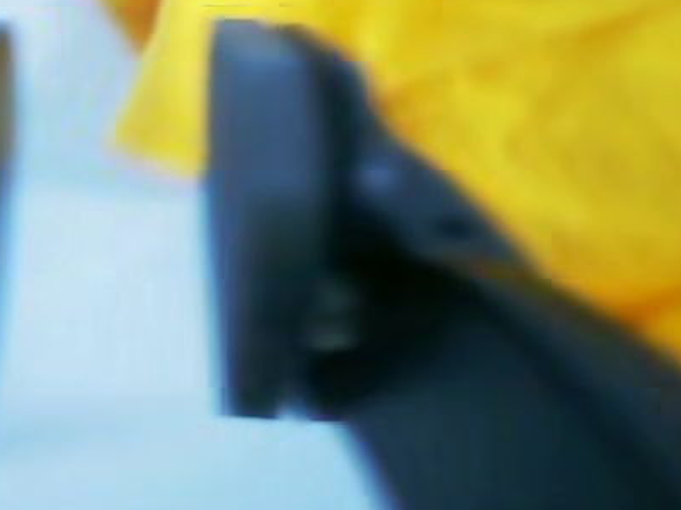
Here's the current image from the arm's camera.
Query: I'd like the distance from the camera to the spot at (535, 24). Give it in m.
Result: In camera coordinates, the spot at (535, 24) has a depth of 0.173 m.
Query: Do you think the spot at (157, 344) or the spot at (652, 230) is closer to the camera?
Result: Of the spot at (157, 344) and the spot at (652, 230), the lower depth value goes to the spot at (652, 230).
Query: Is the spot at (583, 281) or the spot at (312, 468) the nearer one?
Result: Between the spot at (583, 281) and the spot at (312, 468), the one closer to the camera is the spot at (583, 281).
